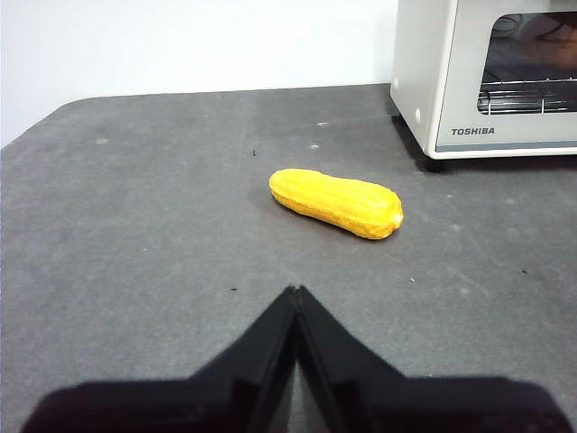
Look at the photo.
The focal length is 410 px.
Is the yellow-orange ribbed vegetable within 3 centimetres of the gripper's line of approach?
no
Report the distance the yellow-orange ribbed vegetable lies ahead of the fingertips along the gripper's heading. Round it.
The yellow-orange ribbed vegetable: 21 centimetres.
